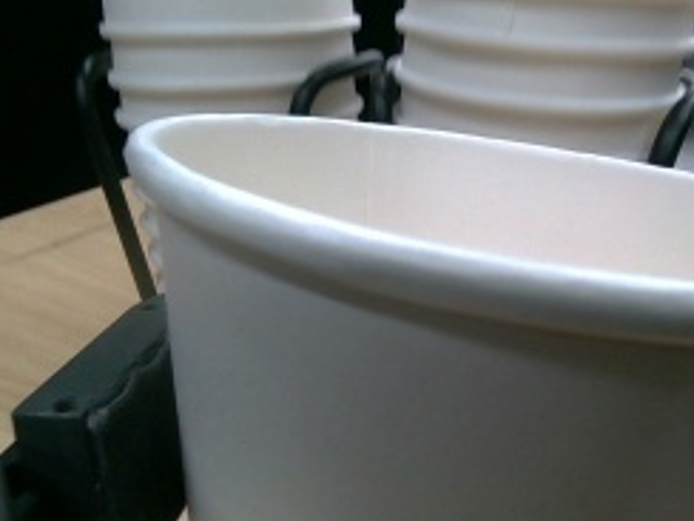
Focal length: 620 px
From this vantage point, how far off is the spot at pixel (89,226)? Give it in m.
0.446 m
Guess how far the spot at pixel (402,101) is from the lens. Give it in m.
0.185 m
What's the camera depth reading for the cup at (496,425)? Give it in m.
0.043 m
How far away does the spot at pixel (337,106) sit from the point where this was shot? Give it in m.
0.203 m
